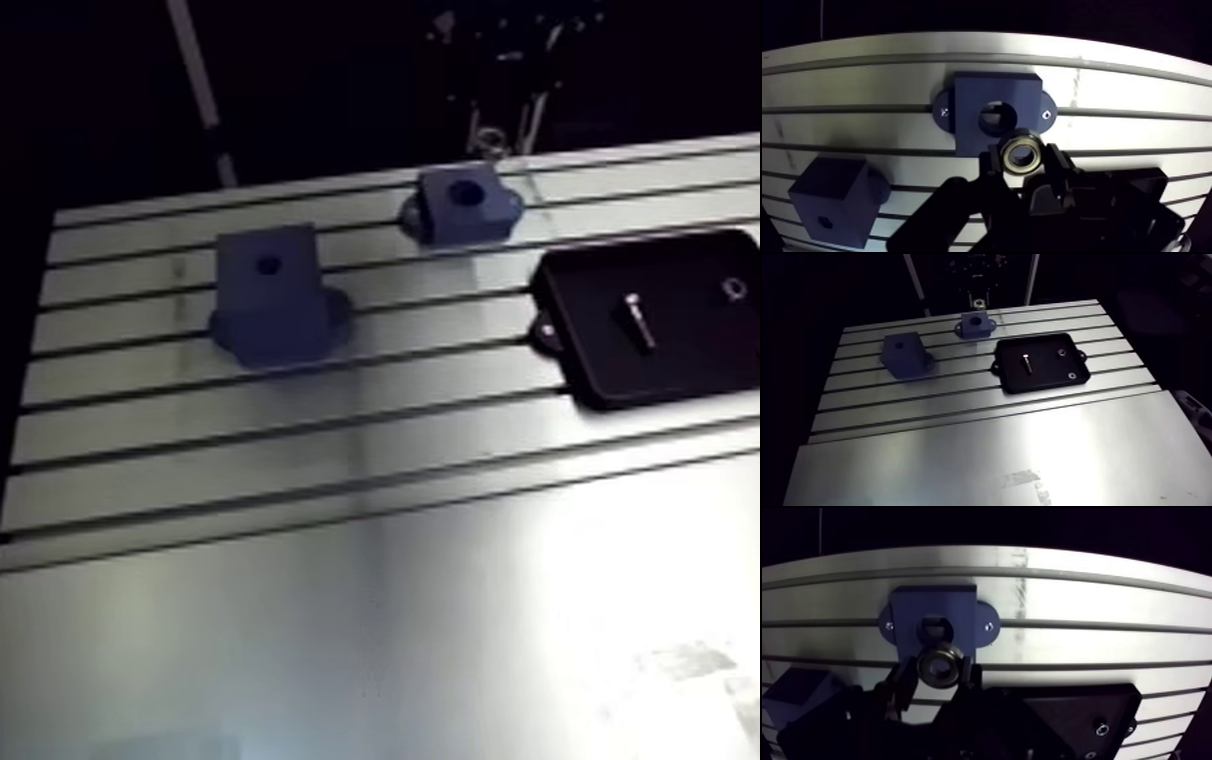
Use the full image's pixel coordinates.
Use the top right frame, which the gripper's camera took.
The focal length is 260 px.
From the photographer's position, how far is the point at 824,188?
22.2 cm

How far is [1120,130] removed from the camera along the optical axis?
0.850 feet

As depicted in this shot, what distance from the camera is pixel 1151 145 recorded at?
26.8 cm

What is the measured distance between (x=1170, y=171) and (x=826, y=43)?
18.04 inches

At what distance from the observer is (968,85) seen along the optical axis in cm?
21.2

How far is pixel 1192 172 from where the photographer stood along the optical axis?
0.29 metres

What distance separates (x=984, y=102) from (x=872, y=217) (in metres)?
0.19

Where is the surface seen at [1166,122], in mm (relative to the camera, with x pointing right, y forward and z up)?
(234, 254, 8)

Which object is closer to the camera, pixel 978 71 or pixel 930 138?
pixel 978 71

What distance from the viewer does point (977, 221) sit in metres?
0.32

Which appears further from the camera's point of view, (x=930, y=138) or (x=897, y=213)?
(x=897, y=213)

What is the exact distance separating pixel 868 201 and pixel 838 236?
0.06m

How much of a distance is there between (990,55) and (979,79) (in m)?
0.04

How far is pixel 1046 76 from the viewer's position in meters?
0.23

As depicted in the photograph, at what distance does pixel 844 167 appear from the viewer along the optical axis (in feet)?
0.85

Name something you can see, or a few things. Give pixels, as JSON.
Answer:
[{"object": "small silver ring bearing", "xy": [1022, 154]}]

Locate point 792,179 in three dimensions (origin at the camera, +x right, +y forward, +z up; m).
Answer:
(-0.261, 0.290, -0.072)
